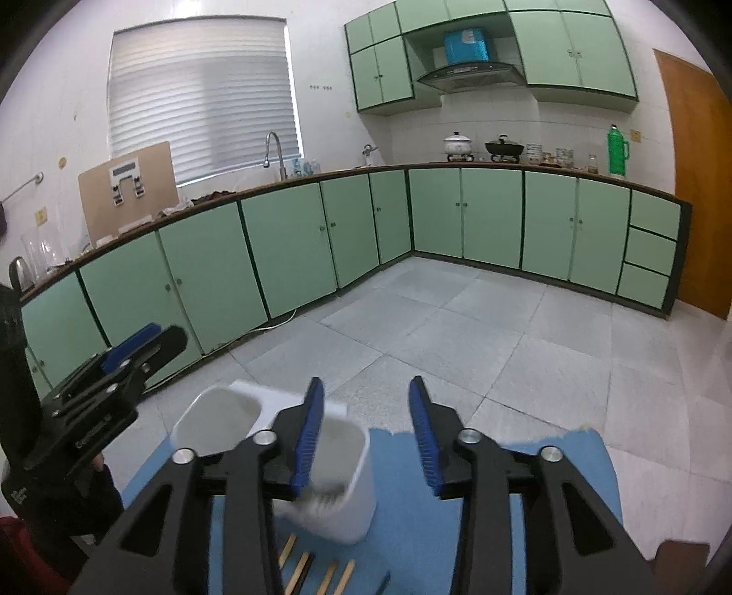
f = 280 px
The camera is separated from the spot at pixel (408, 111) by two hundred twenty-five centimetres.
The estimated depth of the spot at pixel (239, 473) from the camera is six centimetres.
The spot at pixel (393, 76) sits one hundred seventy-four centimetres from the camera.
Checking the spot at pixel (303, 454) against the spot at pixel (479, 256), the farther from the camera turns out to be the spot at pixel (479, 256).
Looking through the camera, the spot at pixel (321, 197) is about one hundred fifty-four centimetres away.
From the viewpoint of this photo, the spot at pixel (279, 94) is one hundred sixty-one centimetres away.
